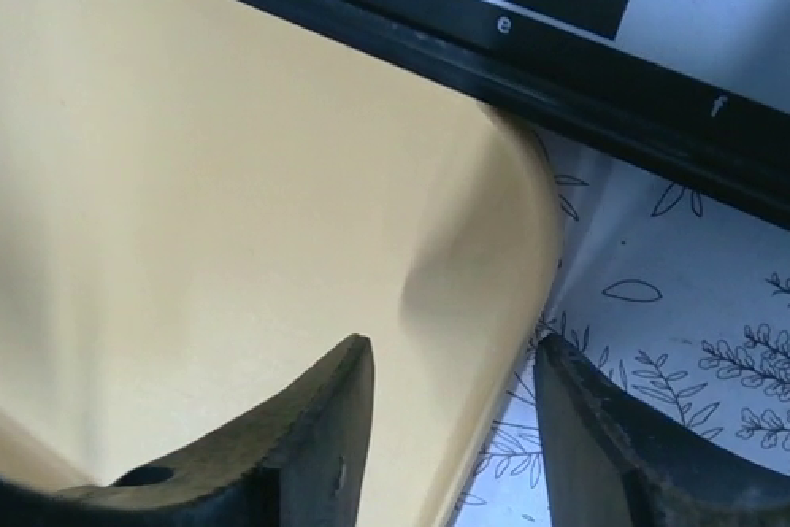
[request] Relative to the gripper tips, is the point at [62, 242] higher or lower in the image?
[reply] higher
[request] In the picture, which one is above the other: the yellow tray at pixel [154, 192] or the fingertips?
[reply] the yellow tray at pixel [154, 192]
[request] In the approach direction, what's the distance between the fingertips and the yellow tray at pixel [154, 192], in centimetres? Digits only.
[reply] 5.3
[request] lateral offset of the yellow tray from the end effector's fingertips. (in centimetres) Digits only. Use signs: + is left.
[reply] 8.2
